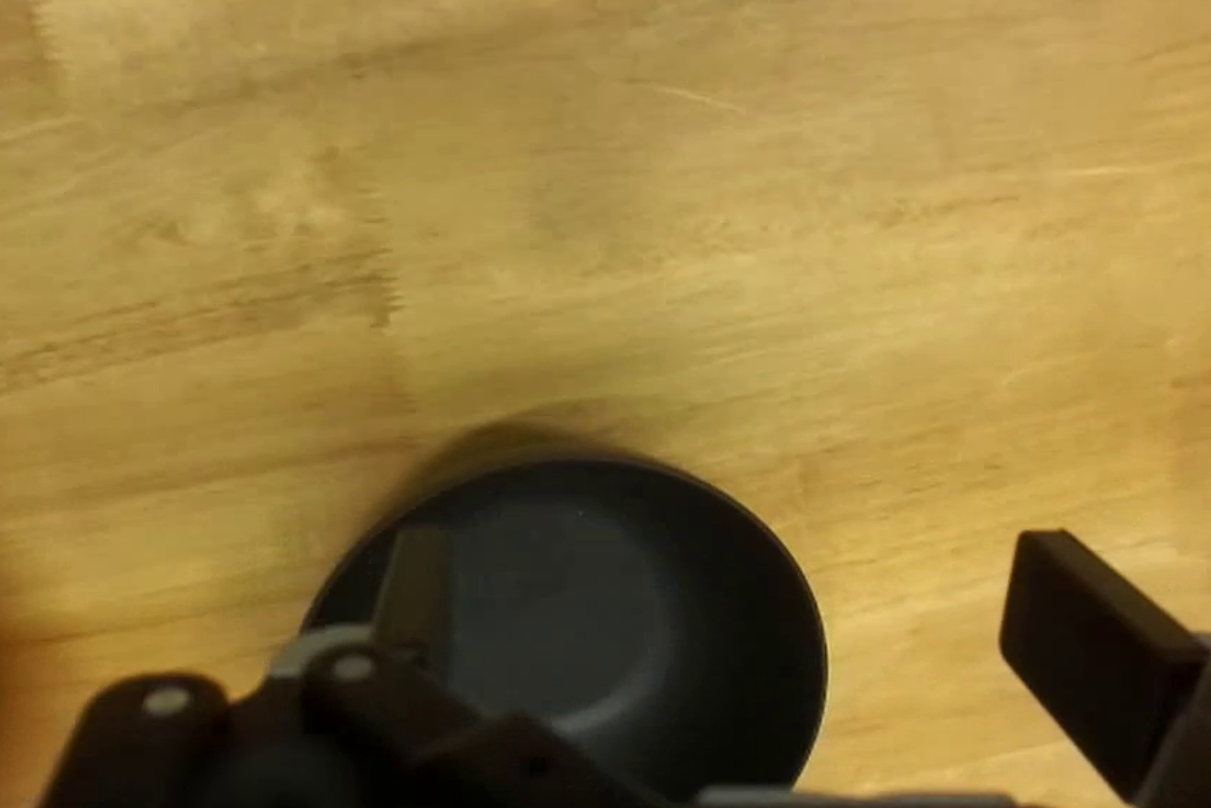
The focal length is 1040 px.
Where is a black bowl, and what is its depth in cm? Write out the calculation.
Location: (615, 591)
Endpoints: (409, 512), (824, 703)
Size in pixels = sqrt((824 - 409)**2 + (703 - 512)**2) = 457 px
Physical size ~ 15.8 cm
Depth = focal length * physical size / size in pixels = 1040 * 15.8 / 457 = 36.0 cm
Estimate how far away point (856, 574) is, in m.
0.403
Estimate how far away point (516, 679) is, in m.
0.390
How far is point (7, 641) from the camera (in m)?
0.368
